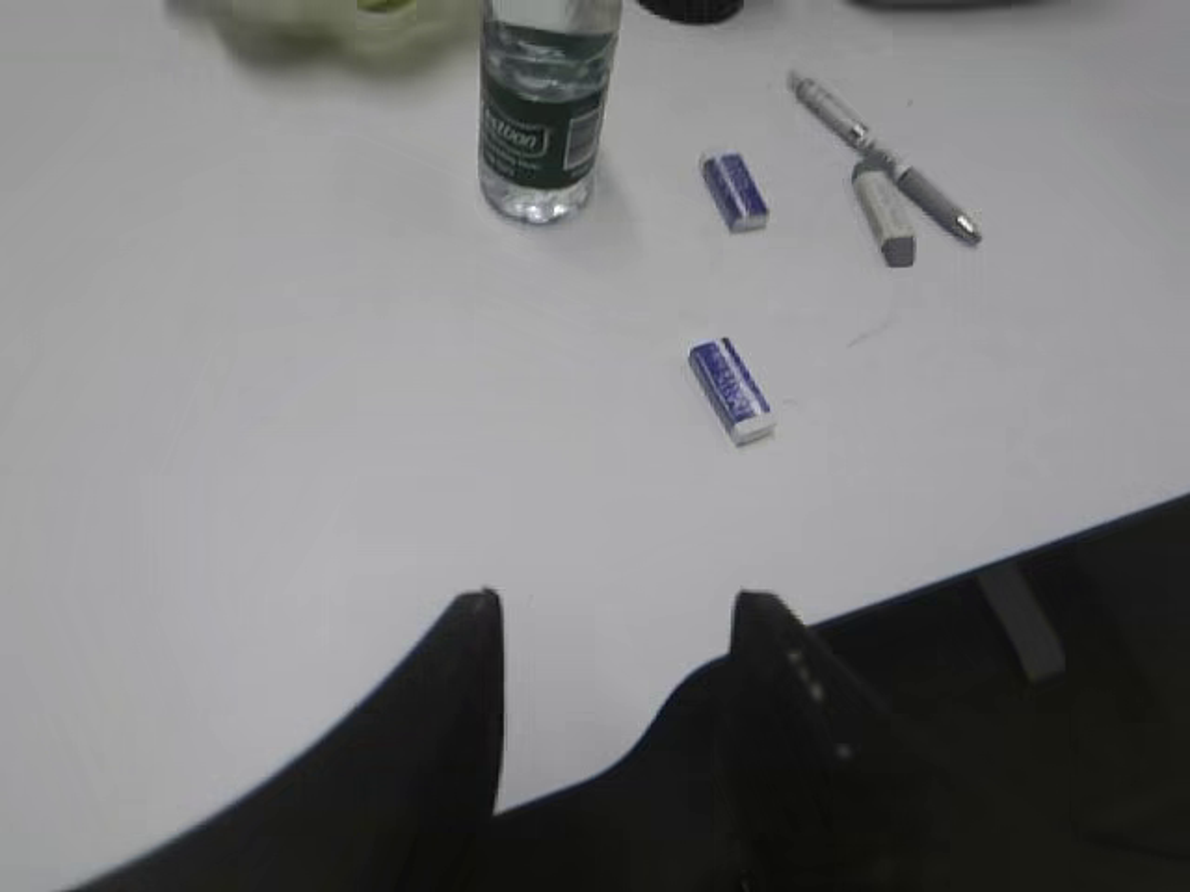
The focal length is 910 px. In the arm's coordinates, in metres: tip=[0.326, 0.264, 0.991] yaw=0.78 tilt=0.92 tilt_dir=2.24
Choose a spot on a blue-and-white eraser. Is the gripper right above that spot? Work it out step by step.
Blue-and-white eraser: pixel (746, 413)
Spot straight below the gripper: (500, 845)
Offset right in the image ≈ 0.097 m
Offset up in the image ≈ 0.176 m
Image right, in the arm's axes = (cos(yaw), sin(yaw)) = (cos(0.78), sin(0.78)) = (0.711, 0.703)
Image up, in the arm's axes = (-sin(yaw), cos(yaw)) = (-0.703, 0.711)
Move = offset right * image right + offset up * image up = 0.097 * (0.711, 0.703) + 0.176 * (-0.703, 0.711) = (-0.055, 0.193) m
New position = tip + move = (0.326, 0.264) + (-0.055, 0.193) = (0.271, 0.457) m
Length of the move = sqrt((-0.055)^2 + 0.193^2) = 0.201 m
Lined up (within 0.02 m)? 0.201 >= 0.02, so no
